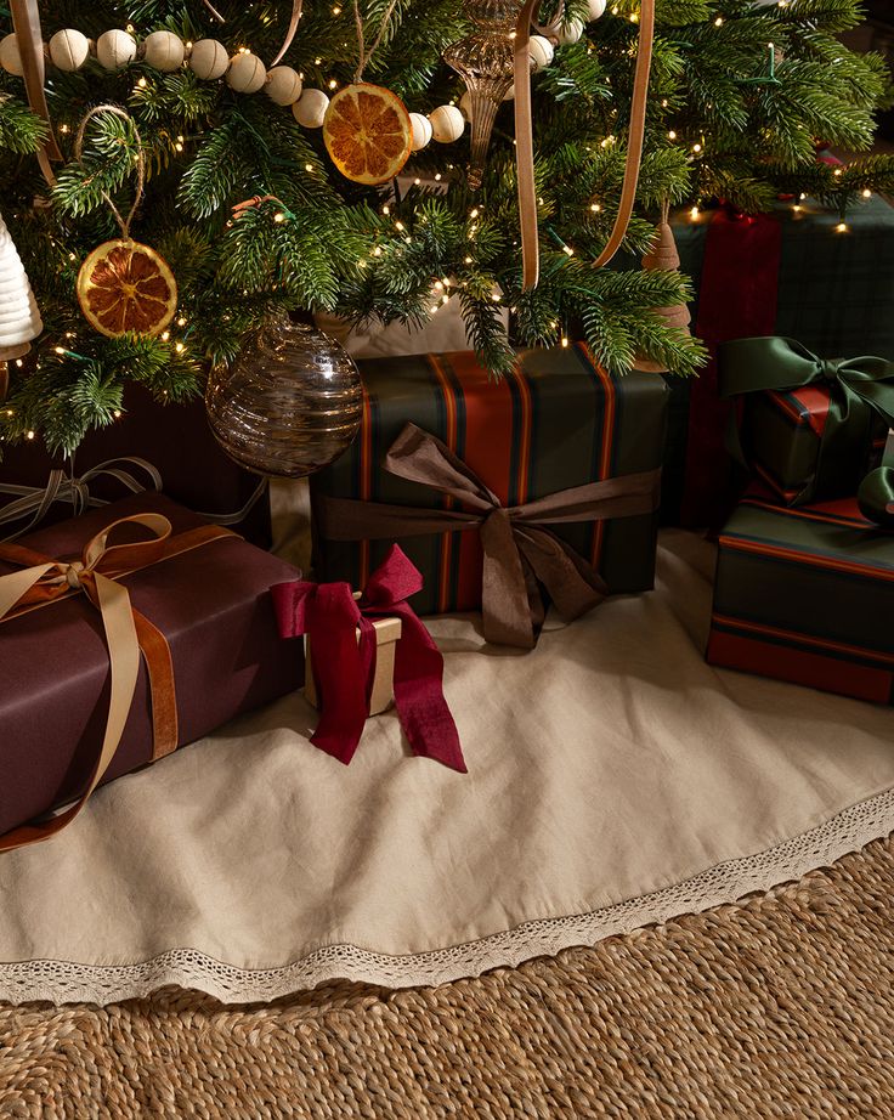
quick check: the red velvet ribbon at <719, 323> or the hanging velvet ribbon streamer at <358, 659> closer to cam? The hanging velvet ribbon streamer.
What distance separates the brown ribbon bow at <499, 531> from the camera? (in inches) 63.0 in.
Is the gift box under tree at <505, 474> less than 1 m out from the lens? No.
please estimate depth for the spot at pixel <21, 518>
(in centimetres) 160.9 cm.
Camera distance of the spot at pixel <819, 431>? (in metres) 1.584 m.
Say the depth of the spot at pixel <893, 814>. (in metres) 1.446 m.
